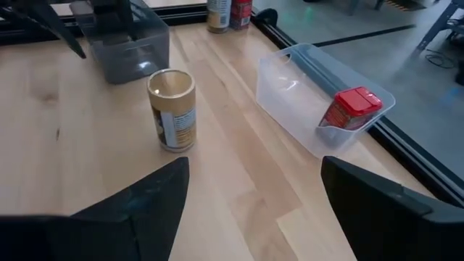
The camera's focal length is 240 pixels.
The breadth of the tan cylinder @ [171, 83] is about 5 cm.
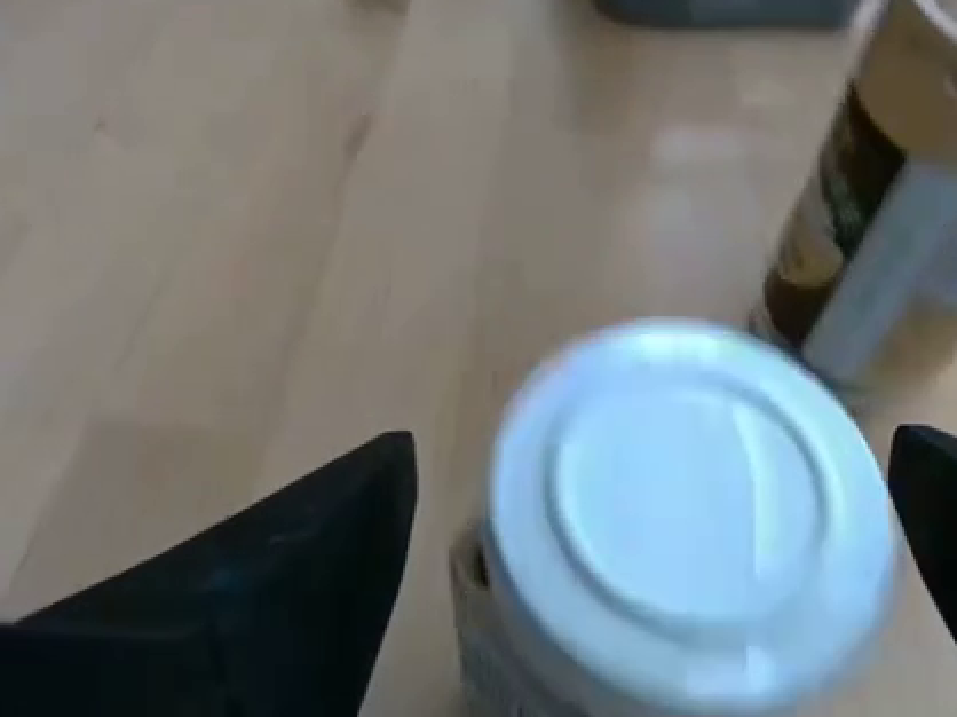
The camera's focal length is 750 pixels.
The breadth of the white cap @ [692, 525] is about 5 cm.
